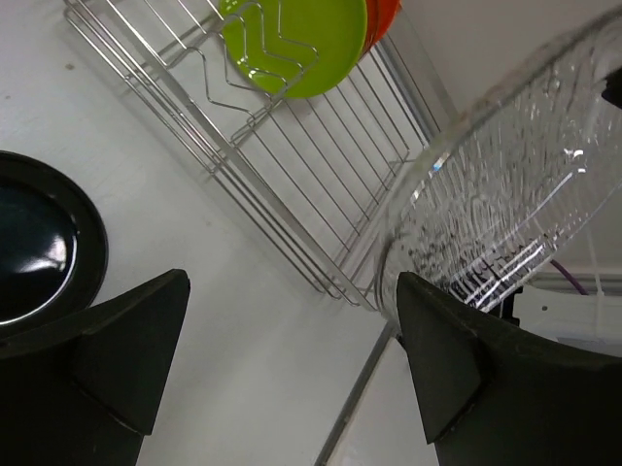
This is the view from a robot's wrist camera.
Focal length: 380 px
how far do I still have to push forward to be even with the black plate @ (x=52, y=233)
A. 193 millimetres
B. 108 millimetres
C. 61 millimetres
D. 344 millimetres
B

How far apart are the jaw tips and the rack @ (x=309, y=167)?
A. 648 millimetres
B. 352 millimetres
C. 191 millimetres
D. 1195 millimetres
B

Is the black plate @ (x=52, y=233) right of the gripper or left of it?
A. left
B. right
A

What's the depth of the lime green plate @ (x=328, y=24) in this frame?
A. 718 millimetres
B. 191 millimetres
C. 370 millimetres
C

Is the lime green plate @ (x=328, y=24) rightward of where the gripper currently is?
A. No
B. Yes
B

